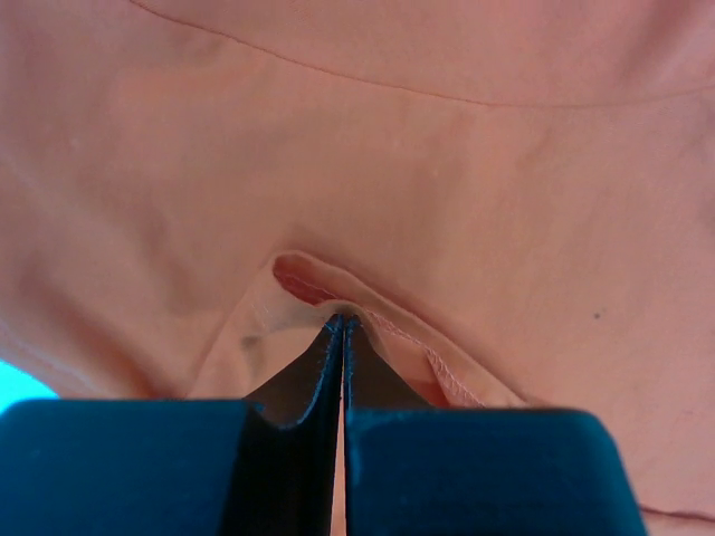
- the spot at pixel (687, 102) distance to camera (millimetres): 119
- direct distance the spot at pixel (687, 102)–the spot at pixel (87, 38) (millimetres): 165
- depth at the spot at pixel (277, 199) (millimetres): 136
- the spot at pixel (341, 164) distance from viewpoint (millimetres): 130
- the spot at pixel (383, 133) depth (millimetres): 125
